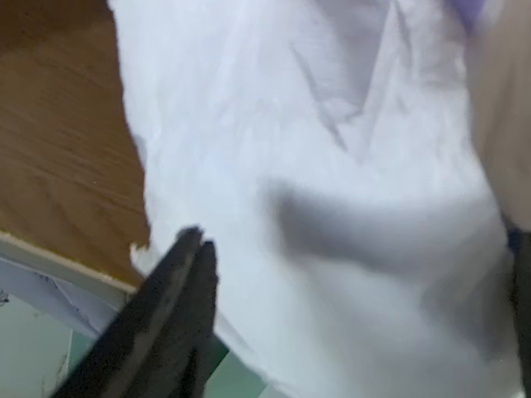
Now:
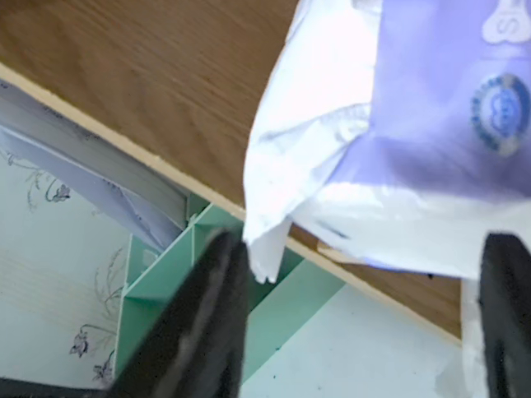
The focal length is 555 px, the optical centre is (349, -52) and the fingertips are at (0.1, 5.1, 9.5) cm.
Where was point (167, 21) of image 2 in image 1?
[23, 96]
